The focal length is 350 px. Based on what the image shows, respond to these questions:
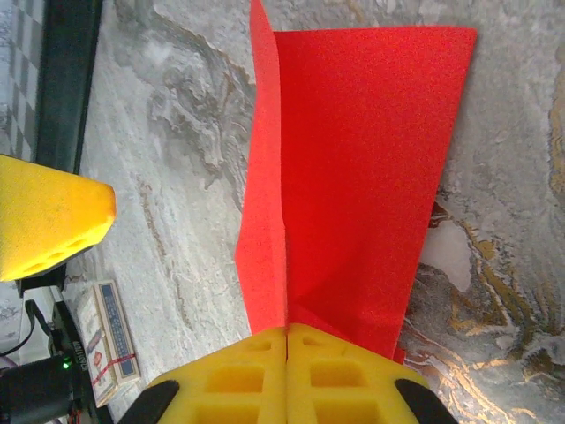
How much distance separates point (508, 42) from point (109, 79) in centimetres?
30.8

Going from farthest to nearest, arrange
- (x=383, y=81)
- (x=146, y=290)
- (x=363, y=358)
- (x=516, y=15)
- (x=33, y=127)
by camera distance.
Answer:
(x=33, y=127)
(x=146, y=290)
(x=383, y=81)
(x=516, y=15)
(x=363, y=358)

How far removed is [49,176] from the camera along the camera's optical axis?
0.149m

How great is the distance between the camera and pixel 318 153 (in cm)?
13.3

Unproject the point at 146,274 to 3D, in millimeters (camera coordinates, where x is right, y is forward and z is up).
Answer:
(-103, 258, -46)

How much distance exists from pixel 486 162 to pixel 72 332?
1.458 ft

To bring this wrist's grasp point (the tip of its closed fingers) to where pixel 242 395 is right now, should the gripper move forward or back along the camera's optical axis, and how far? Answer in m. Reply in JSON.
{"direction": "back", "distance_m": 0.034}

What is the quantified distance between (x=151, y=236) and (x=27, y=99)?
0.759 ft

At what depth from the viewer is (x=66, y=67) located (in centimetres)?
31.8

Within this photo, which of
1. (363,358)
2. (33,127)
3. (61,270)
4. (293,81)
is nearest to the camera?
(363,358)

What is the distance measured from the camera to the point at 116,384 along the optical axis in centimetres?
25.7

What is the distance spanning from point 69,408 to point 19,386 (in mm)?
54

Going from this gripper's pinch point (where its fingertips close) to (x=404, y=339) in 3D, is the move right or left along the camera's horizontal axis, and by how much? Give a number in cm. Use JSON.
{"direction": "right", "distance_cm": 4.0}

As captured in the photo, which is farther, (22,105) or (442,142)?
(22,105)

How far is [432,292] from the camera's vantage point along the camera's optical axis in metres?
0.111

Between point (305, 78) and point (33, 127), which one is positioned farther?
point (33, 127)

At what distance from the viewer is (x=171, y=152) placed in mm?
227

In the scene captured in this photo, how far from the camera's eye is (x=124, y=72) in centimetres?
28.1

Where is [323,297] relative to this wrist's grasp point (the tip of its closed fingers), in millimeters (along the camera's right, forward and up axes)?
(14, 40, 3)

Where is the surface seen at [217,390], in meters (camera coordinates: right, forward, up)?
(-0.013, 0.070, -0.036)

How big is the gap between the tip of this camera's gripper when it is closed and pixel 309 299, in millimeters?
44

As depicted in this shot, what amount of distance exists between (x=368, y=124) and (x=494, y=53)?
0.041 metres

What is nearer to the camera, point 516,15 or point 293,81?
point 516,15

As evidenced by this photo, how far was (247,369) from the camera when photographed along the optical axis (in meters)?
0.071

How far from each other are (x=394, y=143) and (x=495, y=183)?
0.033 m

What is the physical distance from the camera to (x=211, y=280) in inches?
7.79

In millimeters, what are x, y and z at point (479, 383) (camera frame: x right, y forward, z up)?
(58, 101, -51)
